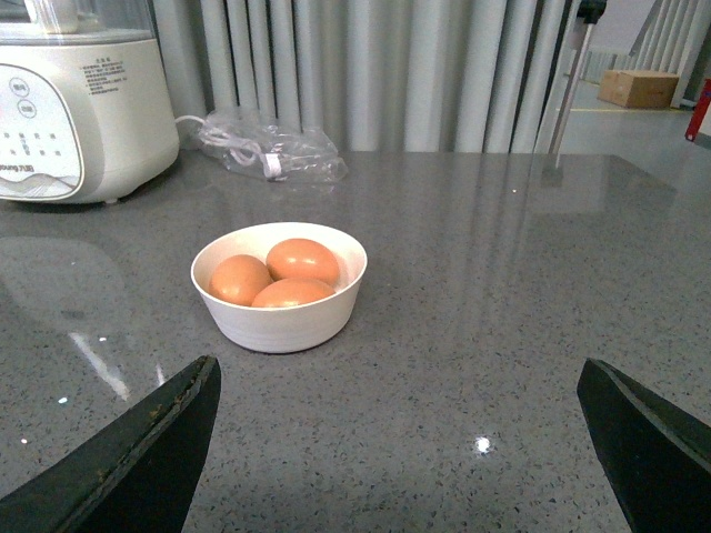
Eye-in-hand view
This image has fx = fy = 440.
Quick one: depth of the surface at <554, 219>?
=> 49.1 cm
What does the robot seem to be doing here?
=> It may be about to pick up the bowl or one of the eggs, but the gripper is still open and empty.
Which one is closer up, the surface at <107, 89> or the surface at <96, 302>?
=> the surface at <96, 302>
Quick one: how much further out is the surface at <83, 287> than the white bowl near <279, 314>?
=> 10.5 cm
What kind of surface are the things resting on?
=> They are on a shiny, speckled dark grey tabletop.
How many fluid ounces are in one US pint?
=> 16 US fluid ounces
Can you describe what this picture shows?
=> A white bowl holding three brown eggs sits on a speckled grey tabletop between two dark gripper fingers, with a white appliance and a clear plastic bag behind it.
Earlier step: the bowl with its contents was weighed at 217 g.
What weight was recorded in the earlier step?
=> The recorded weight was 217 g.
